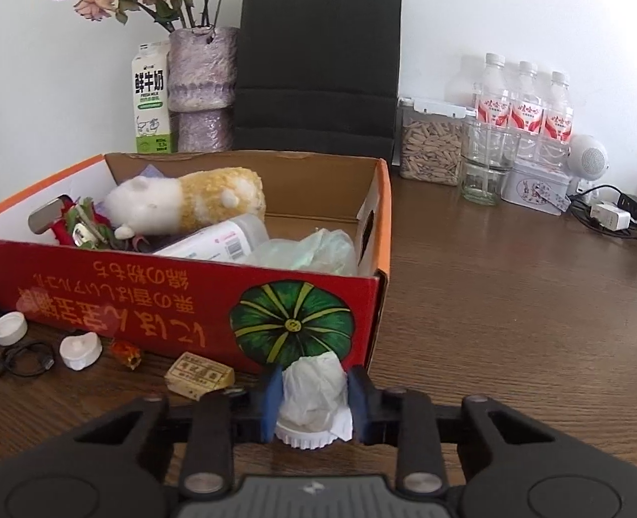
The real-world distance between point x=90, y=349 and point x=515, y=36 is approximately 28.5 inches.
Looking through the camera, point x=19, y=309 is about 8.4 inches away.
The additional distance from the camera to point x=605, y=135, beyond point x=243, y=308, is 13.9 inches.
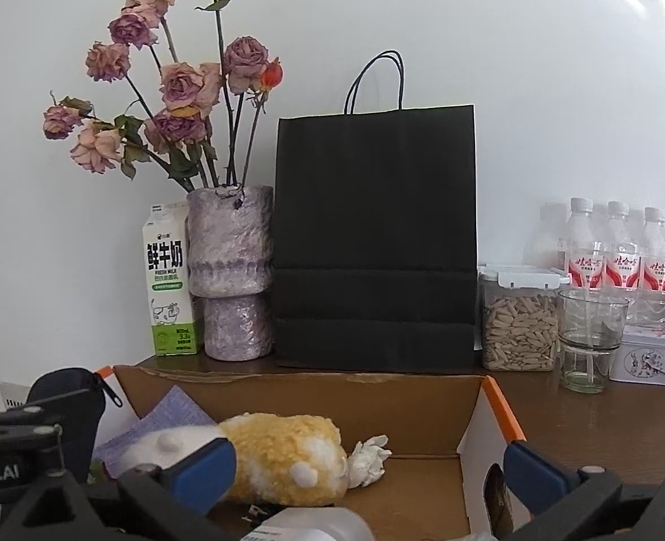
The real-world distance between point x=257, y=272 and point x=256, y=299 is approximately 1.6 inches.
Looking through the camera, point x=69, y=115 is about 20.6 inches away.
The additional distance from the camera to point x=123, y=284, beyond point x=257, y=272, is 7.2 inches.
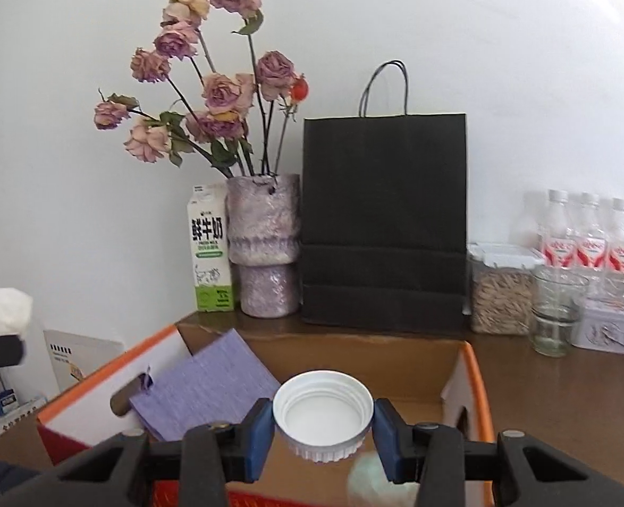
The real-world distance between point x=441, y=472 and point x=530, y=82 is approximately 27.5 inches.
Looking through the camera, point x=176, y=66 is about 30.5 inches away.
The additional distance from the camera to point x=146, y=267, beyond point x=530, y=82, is 13.1 inches.
